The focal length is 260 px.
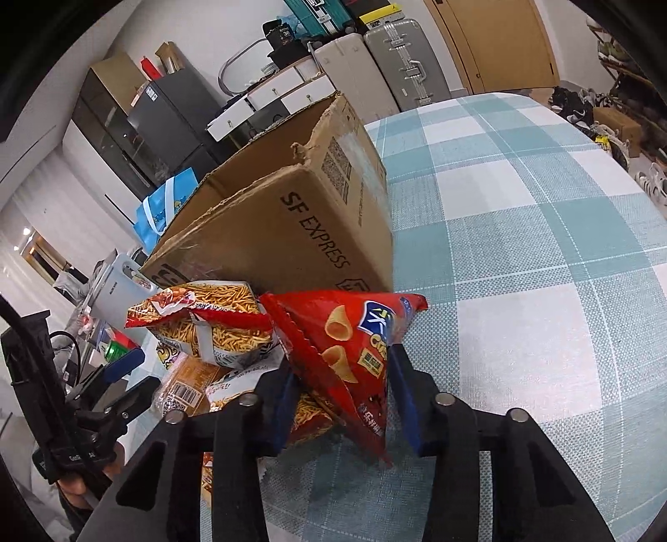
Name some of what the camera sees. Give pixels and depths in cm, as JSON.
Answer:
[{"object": "red cone-snack bag", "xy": [349, 342], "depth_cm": 9.7}, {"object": "cardboard box", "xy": [292, 225], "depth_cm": 11.6}]

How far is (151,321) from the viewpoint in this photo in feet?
0.345

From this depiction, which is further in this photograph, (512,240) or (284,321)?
(512,240)

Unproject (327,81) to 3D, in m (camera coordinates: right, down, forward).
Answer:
(-0.115, -1.287, 1.192)

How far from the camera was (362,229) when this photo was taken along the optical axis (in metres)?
0.130

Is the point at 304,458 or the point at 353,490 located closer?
the point at 353,490

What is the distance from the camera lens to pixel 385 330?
0.109 m

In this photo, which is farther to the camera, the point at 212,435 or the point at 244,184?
the point at 244,184

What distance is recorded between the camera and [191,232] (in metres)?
0.128

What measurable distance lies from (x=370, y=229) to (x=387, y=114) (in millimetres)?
1637

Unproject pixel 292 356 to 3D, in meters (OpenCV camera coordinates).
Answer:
(-0.020, 0.025, 0.092)

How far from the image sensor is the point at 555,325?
0.100 meters

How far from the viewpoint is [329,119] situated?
0.125 m

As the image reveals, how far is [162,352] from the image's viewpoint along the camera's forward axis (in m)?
0.179

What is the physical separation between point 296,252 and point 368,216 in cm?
4.8

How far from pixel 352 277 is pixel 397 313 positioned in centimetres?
3.8

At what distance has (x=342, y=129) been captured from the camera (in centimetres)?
14.2

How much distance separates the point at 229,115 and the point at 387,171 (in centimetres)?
177.3
